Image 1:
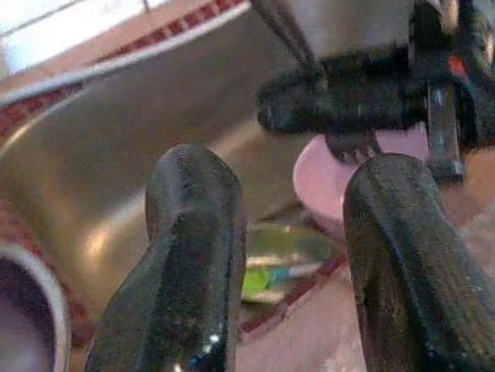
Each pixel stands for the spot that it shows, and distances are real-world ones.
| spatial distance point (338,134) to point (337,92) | 1.9 cm |
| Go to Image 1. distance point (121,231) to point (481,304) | 44.3 cm |
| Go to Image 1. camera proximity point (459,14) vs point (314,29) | Point (459,14) |
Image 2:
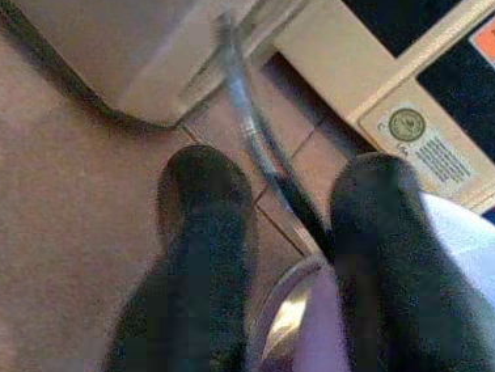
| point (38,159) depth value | 16.2 cm |
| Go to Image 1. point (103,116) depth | 47.4 cm |
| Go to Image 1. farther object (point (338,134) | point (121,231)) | Point (121,231) |
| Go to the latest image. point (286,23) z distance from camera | 18.8 cm |
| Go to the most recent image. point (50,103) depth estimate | 18.0 cm |
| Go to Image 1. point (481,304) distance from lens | 6.3 cm |
